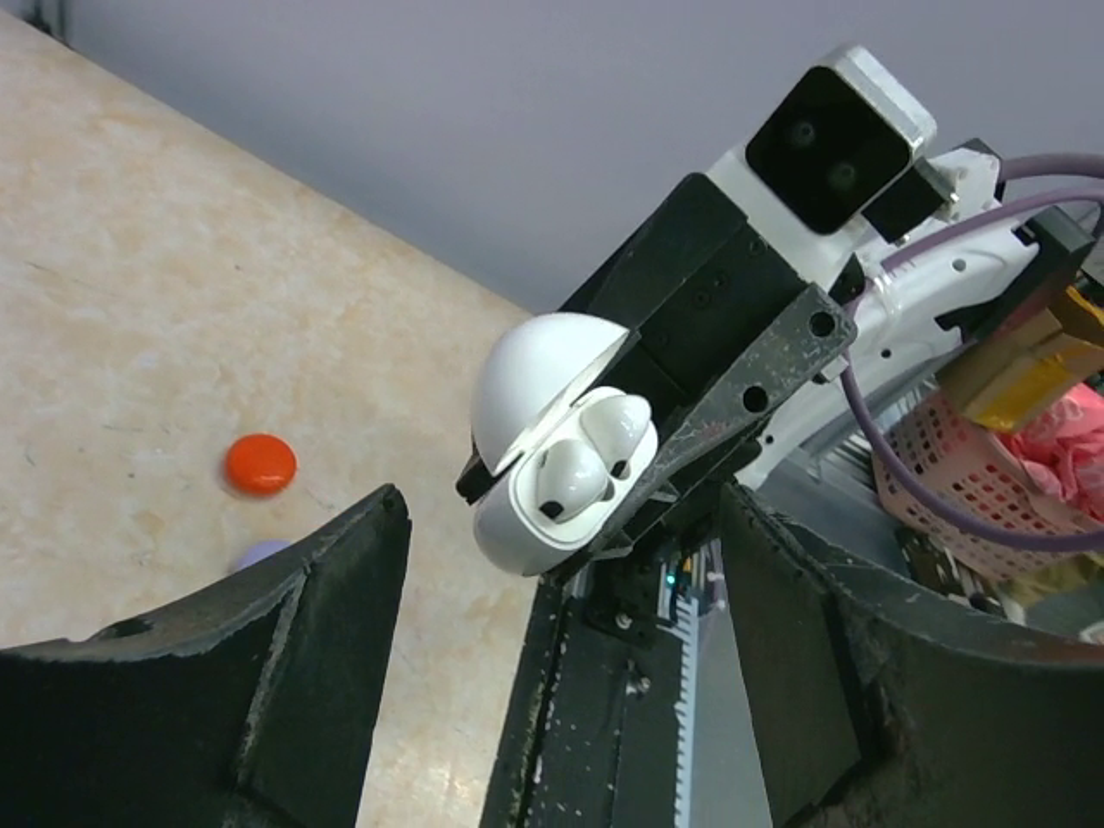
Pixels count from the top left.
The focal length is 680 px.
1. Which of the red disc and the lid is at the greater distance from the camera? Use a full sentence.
Of the red disc and the lid, the more distant from the viewpoint is the red disc.
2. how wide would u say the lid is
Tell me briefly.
For the lid, the width is 19 millimetres.
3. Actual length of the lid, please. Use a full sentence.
In the real world, the longest dimension of the lid is about 34 millimetres.
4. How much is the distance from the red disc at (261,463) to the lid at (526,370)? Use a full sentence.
A straight line from the red disc to the lid would be 423 millimetres long.
